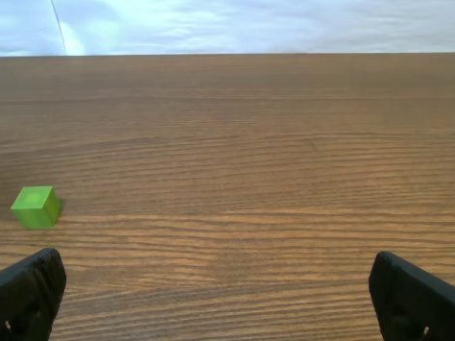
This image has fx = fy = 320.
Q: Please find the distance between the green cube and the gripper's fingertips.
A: Around 22.6cm
